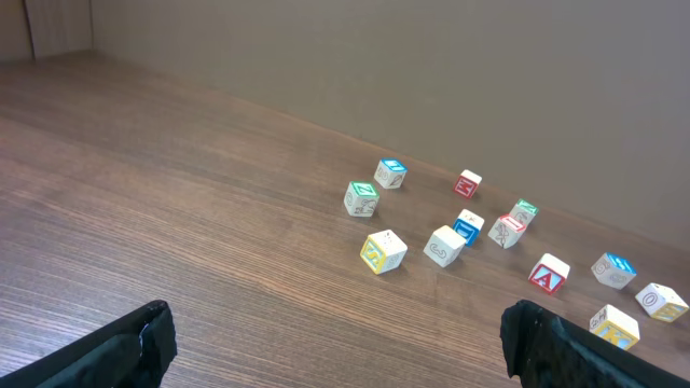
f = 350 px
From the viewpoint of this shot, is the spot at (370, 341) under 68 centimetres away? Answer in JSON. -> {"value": true}
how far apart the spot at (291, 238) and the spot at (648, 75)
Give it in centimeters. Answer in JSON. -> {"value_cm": 54.7}
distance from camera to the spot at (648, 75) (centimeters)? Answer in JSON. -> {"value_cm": 49.2}
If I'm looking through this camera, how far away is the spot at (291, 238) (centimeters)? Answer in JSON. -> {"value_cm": 35.2}
